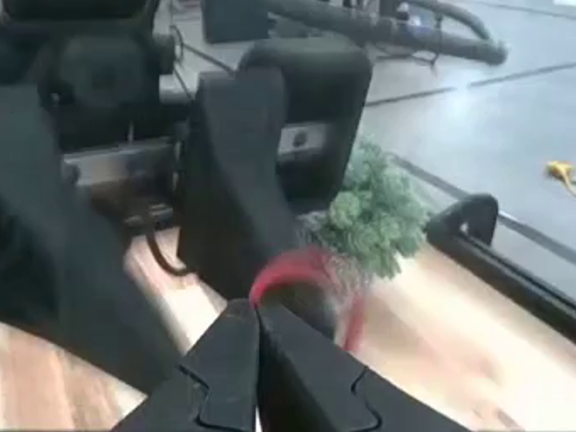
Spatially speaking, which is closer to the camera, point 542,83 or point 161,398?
point 161,398

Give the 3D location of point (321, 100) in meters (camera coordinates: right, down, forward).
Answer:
(0.010, -0.037, 0.183)

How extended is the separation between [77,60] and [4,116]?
0.038m

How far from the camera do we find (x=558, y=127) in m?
3.238

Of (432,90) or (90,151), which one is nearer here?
(90,151)

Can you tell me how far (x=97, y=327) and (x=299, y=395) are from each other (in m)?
0.051

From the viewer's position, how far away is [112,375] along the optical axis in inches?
4.28

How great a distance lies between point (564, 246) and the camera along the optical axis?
2.221 m

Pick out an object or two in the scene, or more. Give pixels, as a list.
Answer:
- red rubber band (302,276)

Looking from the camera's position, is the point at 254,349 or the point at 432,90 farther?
the point at 432,90

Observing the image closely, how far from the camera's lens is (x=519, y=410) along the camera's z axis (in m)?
0.385

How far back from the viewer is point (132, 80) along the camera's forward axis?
158mm

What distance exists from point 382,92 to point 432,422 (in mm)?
3951

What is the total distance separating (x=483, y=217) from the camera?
1.880ft

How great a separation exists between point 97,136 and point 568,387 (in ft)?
1.235

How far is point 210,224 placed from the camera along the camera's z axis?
146mm

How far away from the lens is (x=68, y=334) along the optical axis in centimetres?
11.3

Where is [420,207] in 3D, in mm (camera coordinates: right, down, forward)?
(93, -6, 418)
